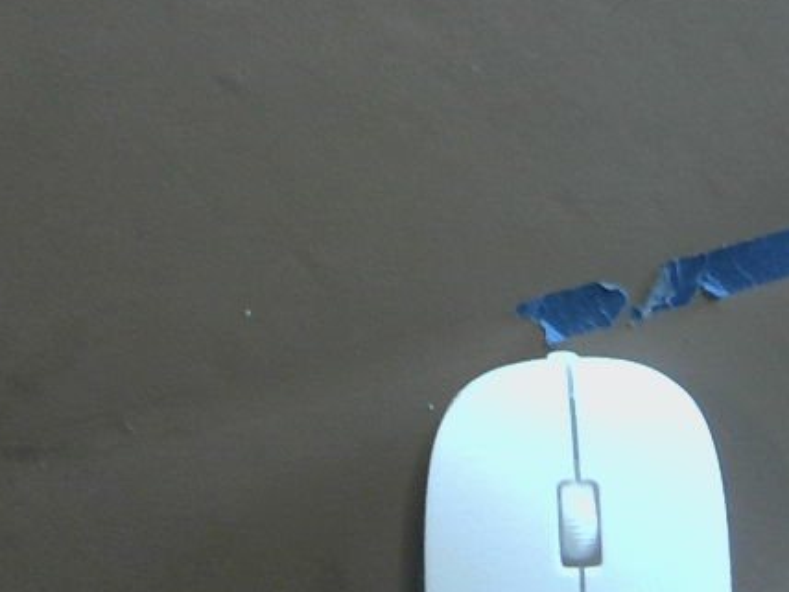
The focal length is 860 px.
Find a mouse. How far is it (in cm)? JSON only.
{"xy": [576, 495], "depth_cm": 15.7}
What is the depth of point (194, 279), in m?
0.170
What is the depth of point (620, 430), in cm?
16.0
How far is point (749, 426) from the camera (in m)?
0.178
